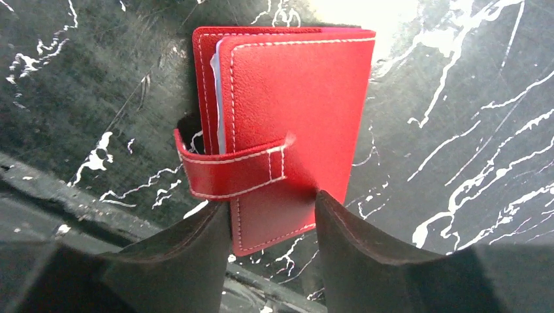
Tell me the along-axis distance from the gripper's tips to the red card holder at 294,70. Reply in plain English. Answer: Moving straight along its axis, the tool tip reaches the level of the red card holder at 294,70 after 0.6 inches.
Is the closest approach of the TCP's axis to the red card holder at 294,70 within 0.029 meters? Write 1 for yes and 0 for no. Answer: 0
